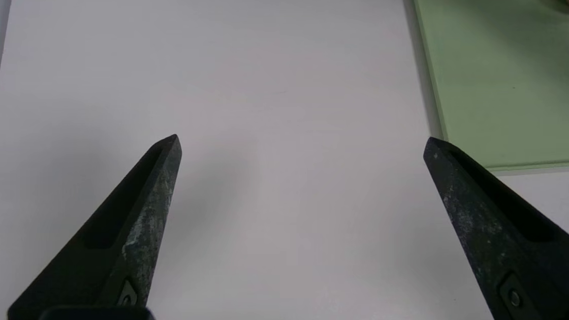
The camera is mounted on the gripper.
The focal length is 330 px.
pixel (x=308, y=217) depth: 29.1 cm
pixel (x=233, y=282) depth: 27.5 cm
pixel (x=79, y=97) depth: 31.5 cm
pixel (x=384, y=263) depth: 28.2 cm
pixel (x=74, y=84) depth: 31.9 cm
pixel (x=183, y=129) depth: 30.9 cm
